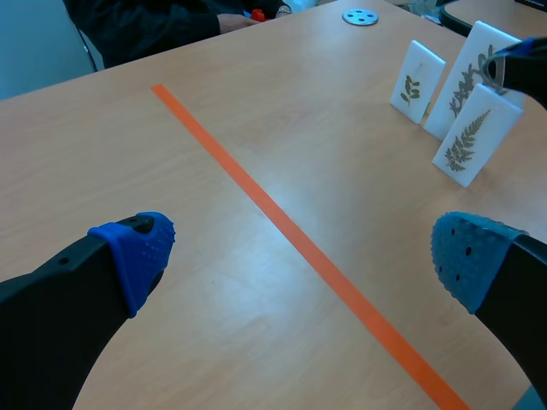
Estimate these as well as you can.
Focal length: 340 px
> What distance separates the surface at (308,74) from the camera? A rough figure will do.
Looks like 52 cm.
> Could you figure out which of the surface at (326,122) and the surface at (263,26) is farther away?
The surface at (263,26) is farther.
> Camera distance of the surface at (306,350)? A rough figure will do.
It's about 29 cm away.
> Tell me the distance between the surface at (308,74) and the surface at (15,101). A rough figure will do.
It's about 43 cm.
> Of the surface at (15,101) and the surface at (414,367), which lies nearer to the camera?
The surface at (414,367) is the nearer one.
> the depth at the surface at (393,133)? A rough figure will do.
It's 46 cm away.
